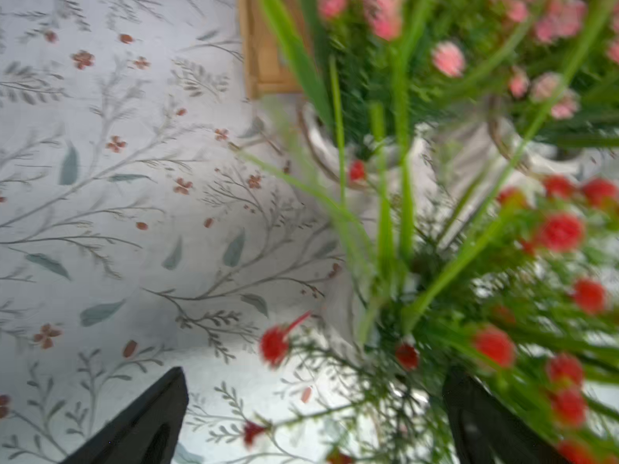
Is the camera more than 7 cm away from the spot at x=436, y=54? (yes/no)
yes
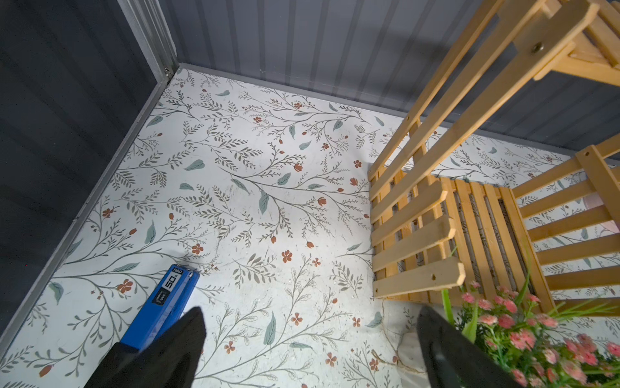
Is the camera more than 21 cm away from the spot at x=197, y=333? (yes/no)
no
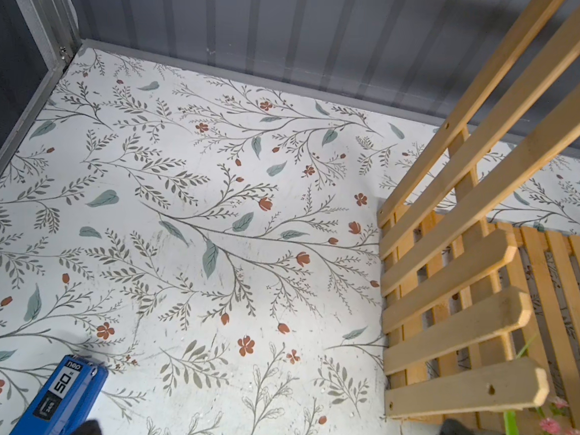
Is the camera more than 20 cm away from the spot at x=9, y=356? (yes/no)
yes
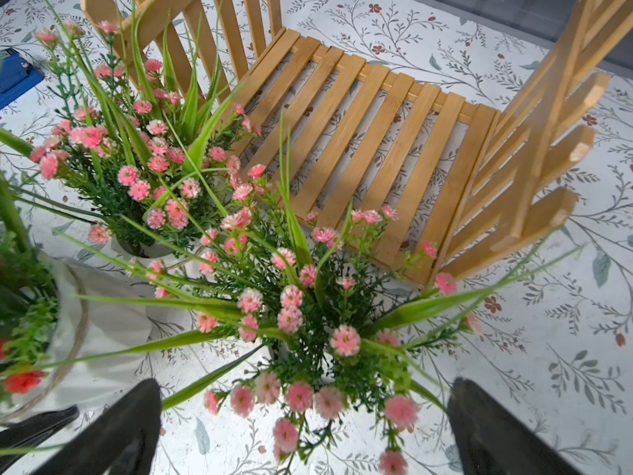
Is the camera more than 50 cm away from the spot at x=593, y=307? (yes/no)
no
